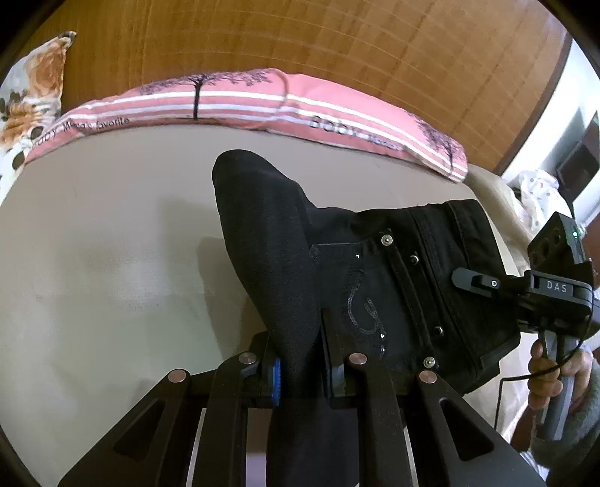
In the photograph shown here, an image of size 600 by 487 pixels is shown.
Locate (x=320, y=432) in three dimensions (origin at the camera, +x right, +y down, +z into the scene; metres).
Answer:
(0.010, 0.087, 0.087)

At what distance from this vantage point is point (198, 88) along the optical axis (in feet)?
0.888

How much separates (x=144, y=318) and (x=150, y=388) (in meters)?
0.061

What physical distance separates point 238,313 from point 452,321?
180 mm

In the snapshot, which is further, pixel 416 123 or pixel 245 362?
pixel 416 123

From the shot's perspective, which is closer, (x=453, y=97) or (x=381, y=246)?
(x=381, y=246)

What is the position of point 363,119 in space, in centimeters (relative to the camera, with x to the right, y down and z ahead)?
(11.6, -24.4, 36.1)

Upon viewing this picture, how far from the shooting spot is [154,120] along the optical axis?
0.914 feet

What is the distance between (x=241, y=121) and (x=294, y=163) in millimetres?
120

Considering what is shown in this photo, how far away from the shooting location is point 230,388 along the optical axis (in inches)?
2.53

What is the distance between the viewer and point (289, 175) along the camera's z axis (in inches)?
12.15

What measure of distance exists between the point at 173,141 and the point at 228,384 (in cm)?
34.8

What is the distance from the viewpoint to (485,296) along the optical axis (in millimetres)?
153

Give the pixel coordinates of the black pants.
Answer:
(375, 285)

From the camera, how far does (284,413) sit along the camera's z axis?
8.8 centimetres

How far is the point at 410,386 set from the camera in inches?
2.60

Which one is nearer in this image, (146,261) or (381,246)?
(381,246)

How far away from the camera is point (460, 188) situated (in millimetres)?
537

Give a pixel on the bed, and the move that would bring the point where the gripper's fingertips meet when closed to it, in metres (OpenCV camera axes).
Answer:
(113, 262), offset (-0.187, -0.025, 0.044)
